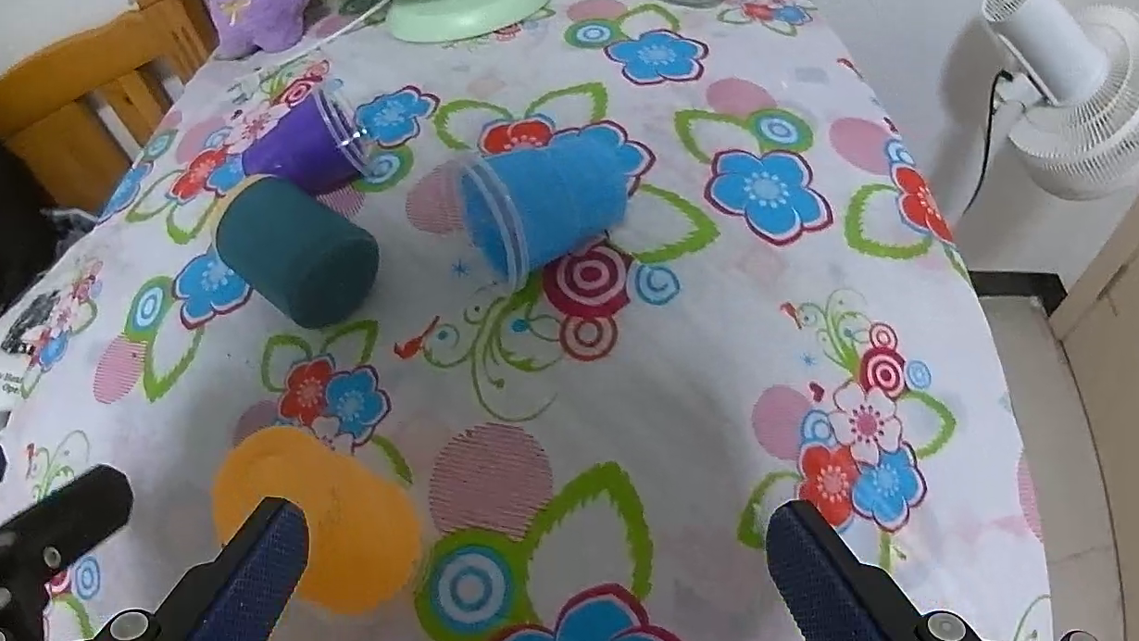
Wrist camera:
Operator: Which of the two gets the smaller horizontal pixel coordinate, the blue cup seen at [532, 205] or the purple cup seen at [317, 146]?
Robot: the purple cup
Operator: Approaching the purple cup seen at [317, 146] to sweep it apart from the blue cup seen at [532, 205]: come at it from the right or left, in camera terms?
Robot: right
